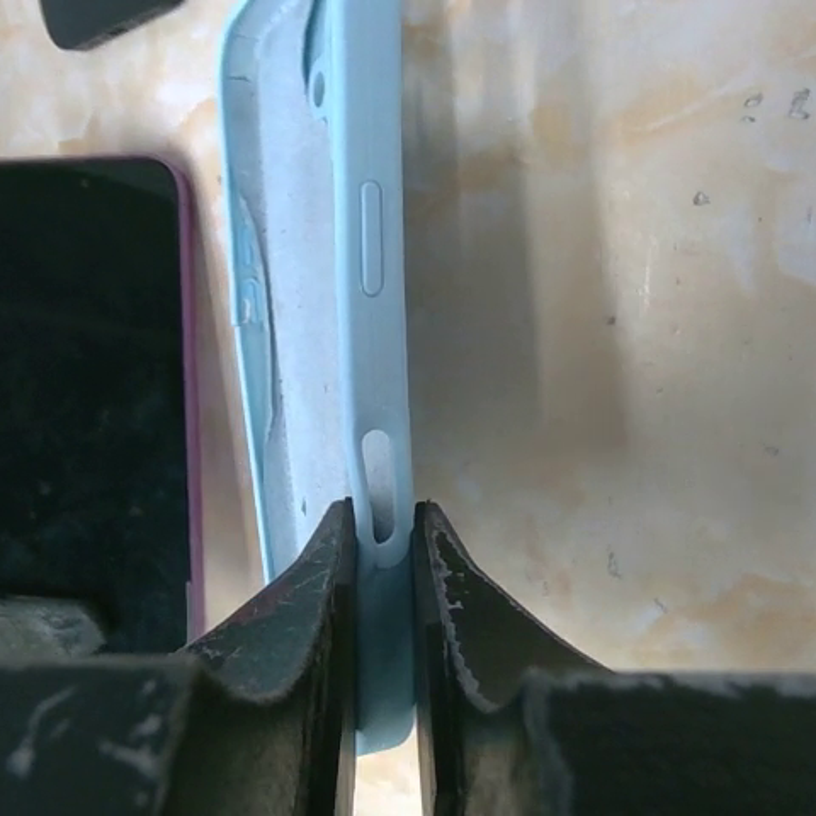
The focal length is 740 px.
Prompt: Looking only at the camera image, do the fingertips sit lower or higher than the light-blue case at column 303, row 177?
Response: In the camera image, the fingertips appear lower than the light-blue case at column 303, row 177.

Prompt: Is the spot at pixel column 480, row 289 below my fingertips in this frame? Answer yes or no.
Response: No.

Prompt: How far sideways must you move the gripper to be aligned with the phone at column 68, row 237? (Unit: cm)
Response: 9.2 cm to the left to line up with the phone at column 68, row 237.

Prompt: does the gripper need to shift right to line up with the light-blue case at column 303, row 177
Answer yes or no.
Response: no

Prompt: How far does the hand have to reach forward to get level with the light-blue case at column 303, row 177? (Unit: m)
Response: Roughly 0.070 m.

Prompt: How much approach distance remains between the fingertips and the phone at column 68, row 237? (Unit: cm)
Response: Approx. 8.9 cm.

